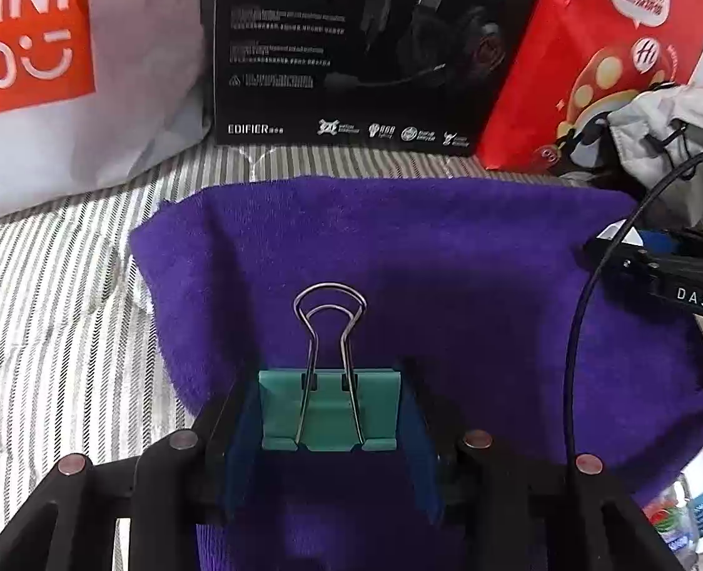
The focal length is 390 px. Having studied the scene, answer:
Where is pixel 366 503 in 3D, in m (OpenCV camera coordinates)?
(0.008, 0.092, 0.144)

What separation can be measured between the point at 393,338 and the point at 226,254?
92 mm

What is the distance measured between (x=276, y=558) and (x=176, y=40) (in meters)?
0.254

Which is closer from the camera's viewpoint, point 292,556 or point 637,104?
point 292,556

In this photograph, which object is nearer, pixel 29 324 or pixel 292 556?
pixel 292 556

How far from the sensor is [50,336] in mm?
157

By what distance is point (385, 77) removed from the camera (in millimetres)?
233

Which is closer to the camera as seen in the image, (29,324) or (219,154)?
(29,324)

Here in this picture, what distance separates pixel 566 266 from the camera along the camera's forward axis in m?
0.248

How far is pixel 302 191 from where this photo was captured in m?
0.194

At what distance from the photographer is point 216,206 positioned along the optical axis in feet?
0.587

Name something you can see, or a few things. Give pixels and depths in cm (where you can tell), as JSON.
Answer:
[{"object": "purple towel", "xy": [459, 271], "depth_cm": 22.4}, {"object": "bottles", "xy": [700, 509]}]

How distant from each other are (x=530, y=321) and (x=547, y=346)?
0.019 meters

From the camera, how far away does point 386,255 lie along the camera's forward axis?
21.7 centimetres

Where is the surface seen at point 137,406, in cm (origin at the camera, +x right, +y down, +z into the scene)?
(-9.8, 5.7, 15.1)

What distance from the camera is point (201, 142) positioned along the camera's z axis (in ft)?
0.842

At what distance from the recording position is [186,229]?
0.542 feet

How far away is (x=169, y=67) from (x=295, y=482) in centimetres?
22.4
